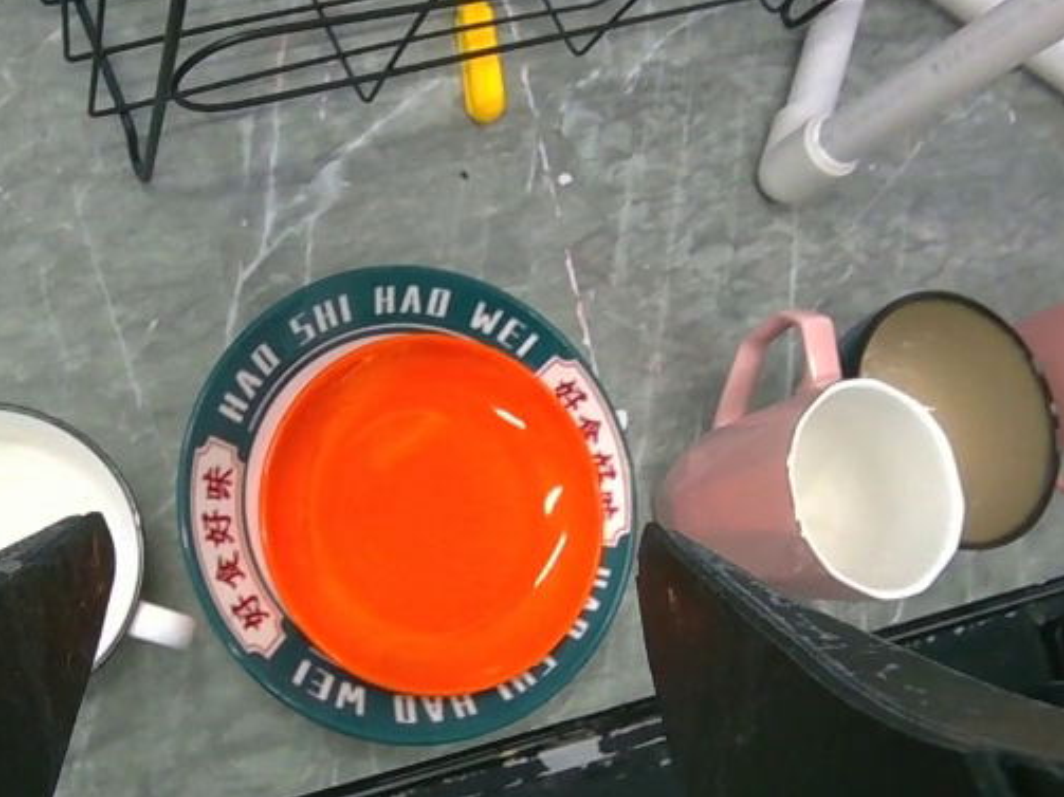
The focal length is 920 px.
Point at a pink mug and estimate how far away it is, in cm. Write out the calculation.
Pixel: (864, 535)
Opposite edges: (718, 406), (957, 542)
Apparent span = √((957 - 718)² + (542 - 406)²) = 275 px
Real span ≈ 11.1 cm
Depth = focal length · real span / apparent span = 920 · 11.1 / 275 = 37.1 cm
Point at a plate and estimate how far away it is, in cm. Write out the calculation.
Pixel: (364, 303)
Opposite edges: (406, 267), (406, 743)
Apparent span = 743 - 267 = 476 px
Real span ≈ 19.9 cm
Depth = focal length · real span / apparent span = 920 · 19.9 / 476 = 38.5 cm
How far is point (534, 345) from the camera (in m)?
0.416
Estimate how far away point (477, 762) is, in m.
0.396
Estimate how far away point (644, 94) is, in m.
0.486
